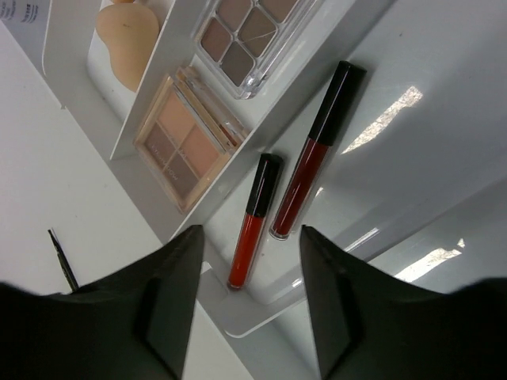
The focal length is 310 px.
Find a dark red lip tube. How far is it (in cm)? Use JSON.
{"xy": [345, 83], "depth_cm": 14.1}
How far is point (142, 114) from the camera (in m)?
0.213
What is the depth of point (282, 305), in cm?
19.9
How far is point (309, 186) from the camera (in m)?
0.169
